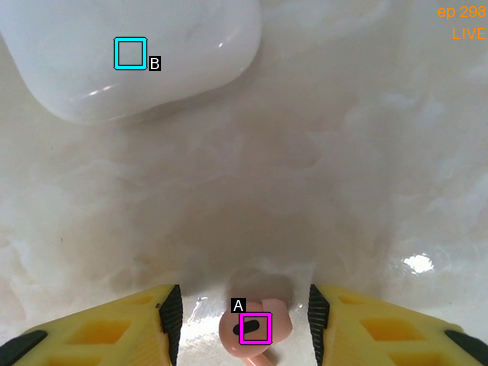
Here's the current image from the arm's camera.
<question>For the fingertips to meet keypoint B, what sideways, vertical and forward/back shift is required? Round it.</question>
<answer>Left: 0.03 m / up: 0.07 m / forward: 0.00 m</answer>
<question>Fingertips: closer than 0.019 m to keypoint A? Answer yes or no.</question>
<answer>Yes</answer>
